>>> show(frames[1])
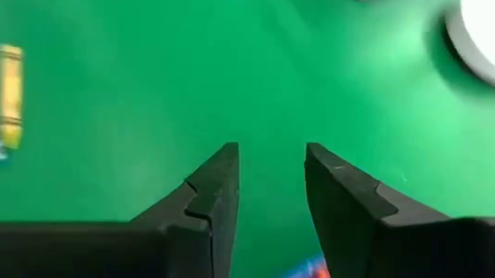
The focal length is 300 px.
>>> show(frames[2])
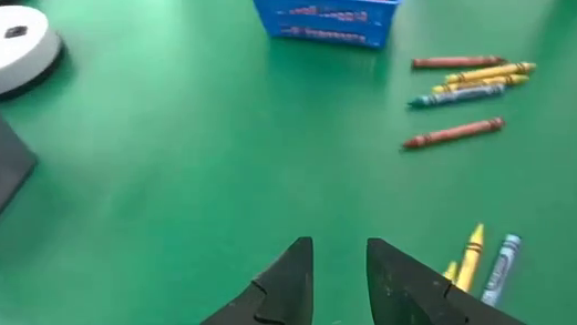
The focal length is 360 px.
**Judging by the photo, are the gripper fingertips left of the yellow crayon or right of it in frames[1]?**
Right

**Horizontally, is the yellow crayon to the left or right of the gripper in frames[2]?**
Right

